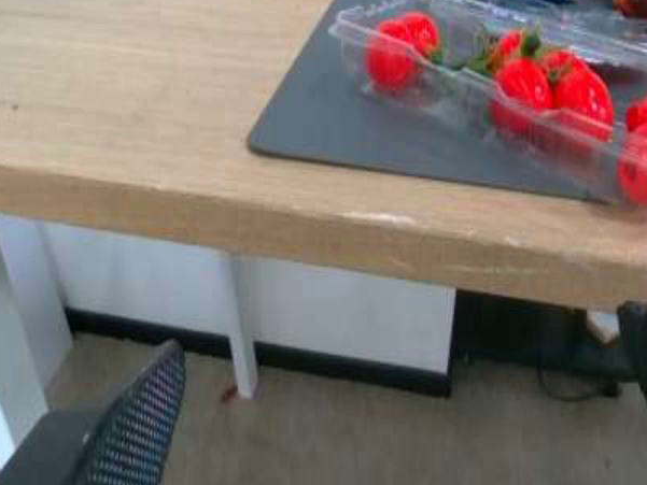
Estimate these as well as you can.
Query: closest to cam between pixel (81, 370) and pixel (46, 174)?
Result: pixel (46, 174)
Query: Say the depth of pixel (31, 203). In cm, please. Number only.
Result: 25.0
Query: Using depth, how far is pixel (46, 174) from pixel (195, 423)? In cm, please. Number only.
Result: 88.2
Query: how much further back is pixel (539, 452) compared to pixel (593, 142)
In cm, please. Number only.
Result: 78.4
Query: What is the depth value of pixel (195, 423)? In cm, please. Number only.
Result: 106.1
